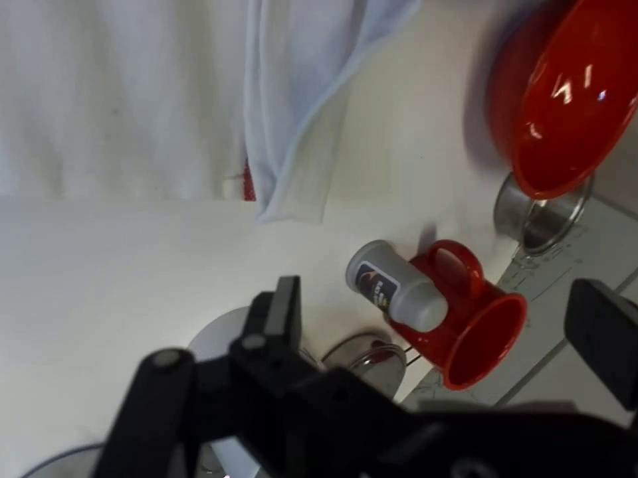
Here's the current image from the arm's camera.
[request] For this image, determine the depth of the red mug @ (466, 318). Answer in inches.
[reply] About 14.3 inches
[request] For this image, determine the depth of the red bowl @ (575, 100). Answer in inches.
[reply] About 15.7 inches
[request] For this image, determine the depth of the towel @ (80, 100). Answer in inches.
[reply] About 8.0 inches
